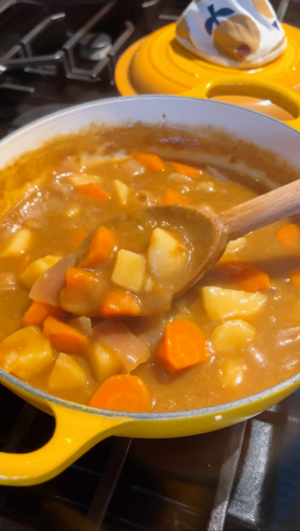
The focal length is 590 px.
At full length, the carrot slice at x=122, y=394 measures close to 3 cm.
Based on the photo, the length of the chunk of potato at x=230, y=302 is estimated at 4 cm.
